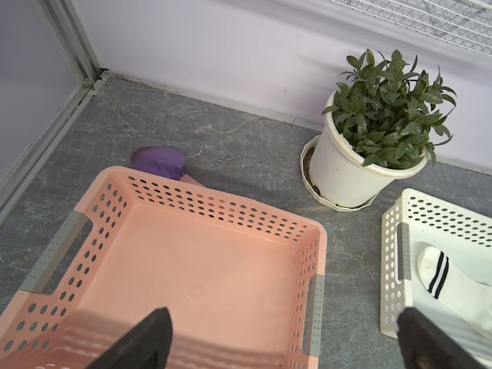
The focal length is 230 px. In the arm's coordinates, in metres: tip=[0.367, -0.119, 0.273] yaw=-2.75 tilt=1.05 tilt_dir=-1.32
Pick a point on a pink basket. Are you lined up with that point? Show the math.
Pink basket: at (187, 248)
Where the gripper would land, going straight down: (233, 339)
Error right in the picture ≈ -0.078 m
Error up in the picture ≈ 0.108 m
Picture right, in the arm's axes = (cos(yaw), sin(yaw)) = (cos(-2.75), sin(-2.75)) = (-0.924, -0.382)
Picture up, in the arm's axes = (-sin(yaw), cos(yaw)) = (0.382, -0.924)
Move = error right * picture right + error up * picture up = -0.078 * (-0.924, -0.382) + 0.108 * (0.382, -0.924) = (0.113, -0.070) m
Goal = tip + move = (0.367, -0.119) + (0.113, -0.070) = (0.480, -0.189) m
Length of the move = sqrt(0.113^2 + (-0.070)^2) = 0.133 m
Lined up (within 0.02 m)? 0.133 >= 0.02, so no
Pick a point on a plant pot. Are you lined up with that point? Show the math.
Plant pot: at (347, 182)
Where the gripper would land, going straight down: (233, 339)
Error right in the picture ≈ 0.150 m
Error up in the picture ≈ 0.196 m
Picture right, in the arm's axes = (cos(yaw), sin(yaw)) = (cos(-2.75), sin(-2.75)) = (-0.924, -0.382)
Picture up, in the arm's axes = (-sin(yaw), cos(yaw)) = (0.382, -0.924)
Move = error right * picture right + error up * picture up = 0.150 * (-0.924, -0.382) + 0.196 * (0.382, -0.924) = (-0.064, -0.238) m
Goal = tip + move = (0.367, -0.119) + (-0.064, -0.238) = (0.303, -0.357) m
Length of the move = sqrt((-0.064)^2 + (-0.238)^2) = 0.246 m
Lined up (within 0.02 m)? 0.246 >= 0.02, so no
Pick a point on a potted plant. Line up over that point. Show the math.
Potted plant: at (375, 146)
Where the gripper would land, going straight down: (233, 339)
Error right in the picture ≈ 0.154 m
Error up in the picture ≈ 0.203 m
Picture right, in the arm's axes = (cos(yaw), sin(yaw)) = (cos(-2.75), sin(-2.75)) = (-0.924, -0.382)
Picture up, in the arm's axes = (-sin(yaw), cos(yaw)) = (0.382, -0.924)
Move = error right * picture right + error up * picture up = 0.154 * (-0.924, -0.382) + 0.203 * (0.382, -0.924) = (-0.065, -0.246) m
Goal = tip + move = (0.367, -0.119) + (-0.065, -0.246) = (0.302, -0.365) m
Length of the move = sqrt((-0.065)^2 + (-0.246)^2) = 0.254 m
Lined up already (within 0.02 m)? 0.254 >= 0.02, so no
